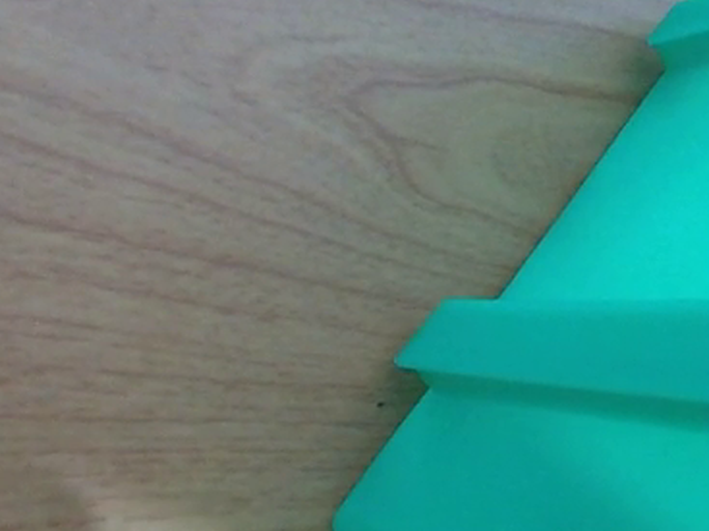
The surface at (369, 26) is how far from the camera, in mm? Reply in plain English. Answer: In camera coordinates, the surface at (369, 26) has a depth of 114 millimeters.
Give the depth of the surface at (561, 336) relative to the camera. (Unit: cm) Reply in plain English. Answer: The surface at (561, 336) appears at a camera distance of 9.6 centimeters.
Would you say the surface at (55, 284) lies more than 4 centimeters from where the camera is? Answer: yes
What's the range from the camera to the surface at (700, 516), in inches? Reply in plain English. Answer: The z-distance from the camera to the surface at (700, 516) is 2.8 inches.
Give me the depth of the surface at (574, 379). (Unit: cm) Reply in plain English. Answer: The surface at (574, 379) has a depth from the camera of 8.9 centimeters.
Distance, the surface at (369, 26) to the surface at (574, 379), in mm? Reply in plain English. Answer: The surface at (574, 379) lies at a distance from the surface at (369, 26) of about 59 millimeters.
